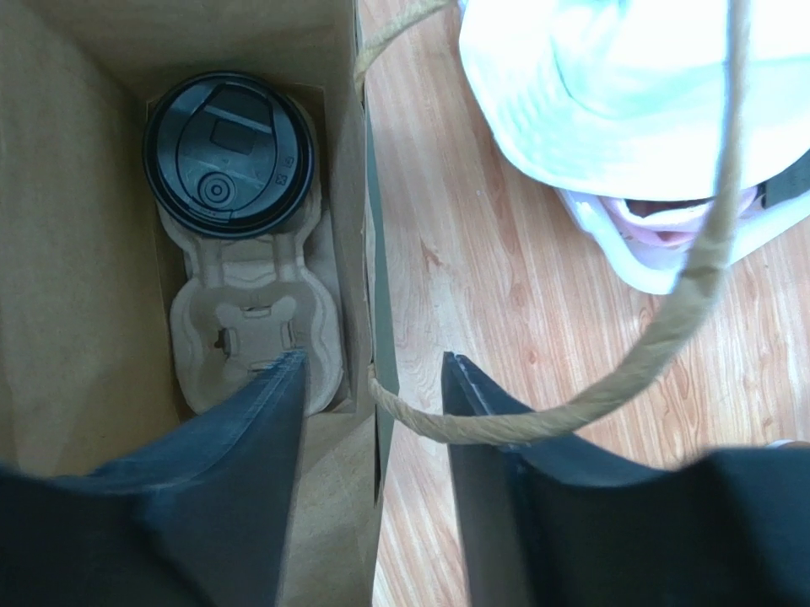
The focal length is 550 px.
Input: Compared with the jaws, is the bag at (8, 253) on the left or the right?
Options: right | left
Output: left
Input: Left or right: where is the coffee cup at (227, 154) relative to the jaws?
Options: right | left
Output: left
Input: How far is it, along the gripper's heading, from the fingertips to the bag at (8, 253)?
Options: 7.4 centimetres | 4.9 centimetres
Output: 7.4 centimetres
